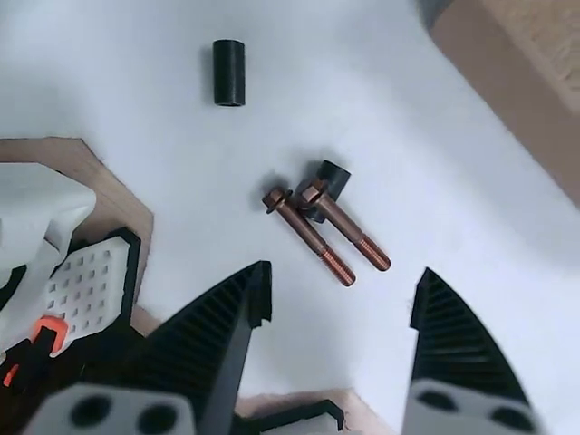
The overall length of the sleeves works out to 0.034 metres.
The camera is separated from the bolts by 0.230 metres.
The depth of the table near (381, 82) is 0.225 metres.
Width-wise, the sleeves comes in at 0.017 metres.
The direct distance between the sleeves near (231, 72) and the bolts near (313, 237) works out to 0.100 metres.
